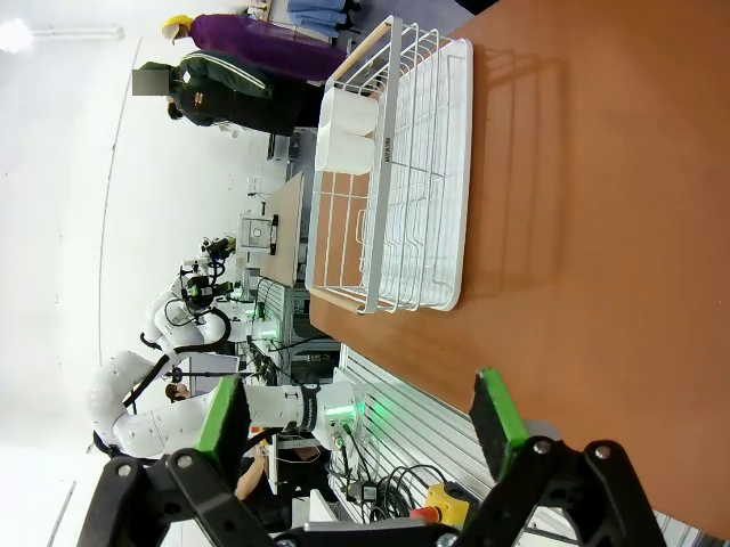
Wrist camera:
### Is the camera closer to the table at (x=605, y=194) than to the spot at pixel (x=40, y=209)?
Yes

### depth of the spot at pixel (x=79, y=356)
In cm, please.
359.7 cm

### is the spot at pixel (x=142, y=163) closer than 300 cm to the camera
No

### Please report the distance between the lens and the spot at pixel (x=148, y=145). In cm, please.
370.9 cm

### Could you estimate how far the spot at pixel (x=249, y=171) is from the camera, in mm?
4236 mm

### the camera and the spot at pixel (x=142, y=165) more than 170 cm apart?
Yes

